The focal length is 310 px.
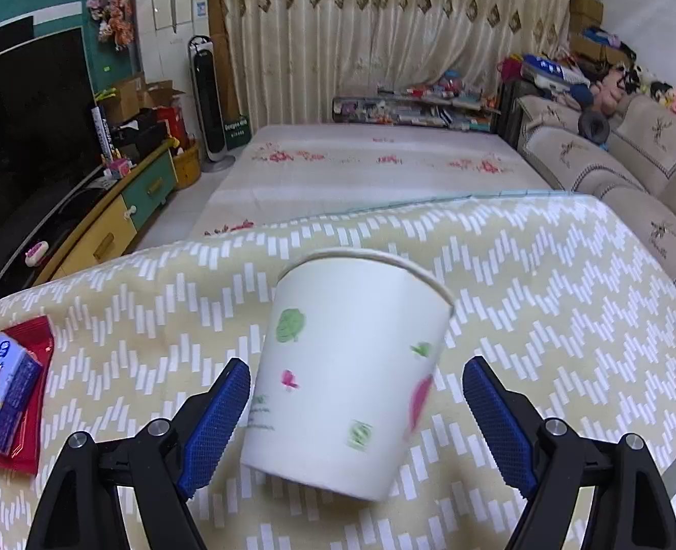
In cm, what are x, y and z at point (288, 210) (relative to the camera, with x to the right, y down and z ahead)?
(-19.9, -25.7, 122.3)

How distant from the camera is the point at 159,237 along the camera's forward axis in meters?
1.39

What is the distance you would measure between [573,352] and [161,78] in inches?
91.84

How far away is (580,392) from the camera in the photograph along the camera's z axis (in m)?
0.13

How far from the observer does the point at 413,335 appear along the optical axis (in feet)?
0.33

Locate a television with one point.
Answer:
(13, 139)

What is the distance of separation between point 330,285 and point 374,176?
1405mm

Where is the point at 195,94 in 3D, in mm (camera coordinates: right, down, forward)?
(-935, -1170, 1641)

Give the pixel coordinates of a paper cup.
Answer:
(349, 374)

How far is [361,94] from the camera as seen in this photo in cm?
219.9

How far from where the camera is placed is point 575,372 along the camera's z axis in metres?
0.14

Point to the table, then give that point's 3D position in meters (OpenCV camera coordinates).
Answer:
(558, 273), at (0.158, -0.002, 0.185)

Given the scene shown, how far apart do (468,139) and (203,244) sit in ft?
6.89

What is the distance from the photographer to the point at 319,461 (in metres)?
0.07

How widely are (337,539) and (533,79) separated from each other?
7.994 ft

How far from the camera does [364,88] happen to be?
7.227ft

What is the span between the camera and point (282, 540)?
0.09 m

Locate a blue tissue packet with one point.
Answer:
[2, 399]

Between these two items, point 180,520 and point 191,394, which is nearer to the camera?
point 180,520

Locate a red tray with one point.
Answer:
(31, 427)

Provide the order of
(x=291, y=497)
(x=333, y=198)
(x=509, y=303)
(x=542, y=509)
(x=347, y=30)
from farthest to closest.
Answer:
(x=347, y=30), (x=333, y=198), (x=509, y=303), (x=291, y=497), (x=542, y=509)

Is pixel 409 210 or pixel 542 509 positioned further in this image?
pixel 409 210
